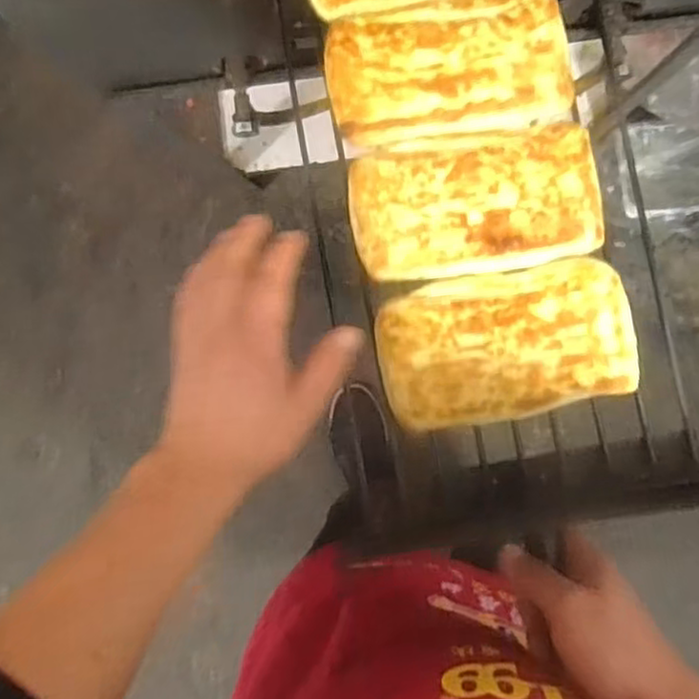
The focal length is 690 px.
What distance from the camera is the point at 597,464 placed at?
19.49 inches

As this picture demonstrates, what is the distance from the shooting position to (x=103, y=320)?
1.376 metres

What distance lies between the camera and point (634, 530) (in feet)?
4.465

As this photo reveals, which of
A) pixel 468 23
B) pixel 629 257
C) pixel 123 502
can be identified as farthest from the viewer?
pixel 629 257

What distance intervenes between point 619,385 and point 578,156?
0.155m

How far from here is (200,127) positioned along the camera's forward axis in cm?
127.8

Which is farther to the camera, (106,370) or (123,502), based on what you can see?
(106,370)

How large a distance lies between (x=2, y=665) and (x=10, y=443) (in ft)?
3.886

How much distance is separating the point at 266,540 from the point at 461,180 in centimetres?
111.0

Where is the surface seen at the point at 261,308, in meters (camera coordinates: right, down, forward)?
(-0.053, -0.027, 0.418)

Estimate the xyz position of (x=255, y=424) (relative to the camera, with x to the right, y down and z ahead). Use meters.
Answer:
(-0.053, 0.039, 0.408)

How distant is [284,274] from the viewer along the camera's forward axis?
0.421 metres

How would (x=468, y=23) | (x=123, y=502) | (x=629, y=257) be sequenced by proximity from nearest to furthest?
1. (x=123, y=502)
2. (x=468, y=23)
3. (x=629, y=257)

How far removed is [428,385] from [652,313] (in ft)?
3.255

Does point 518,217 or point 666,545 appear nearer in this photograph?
point 518,217

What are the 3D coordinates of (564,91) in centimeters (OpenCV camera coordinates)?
(14.9, -17.9, 44.8)

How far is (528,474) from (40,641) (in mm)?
316

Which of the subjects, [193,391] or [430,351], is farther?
[430,351]

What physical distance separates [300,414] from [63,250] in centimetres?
110.8

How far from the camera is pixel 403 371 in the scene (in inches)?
18.58

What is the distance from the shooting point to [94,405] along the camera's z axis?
4.564ft

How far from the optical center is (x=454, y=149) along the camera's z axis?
45.4cm

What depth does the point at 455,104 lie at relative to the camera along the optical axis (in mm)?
451
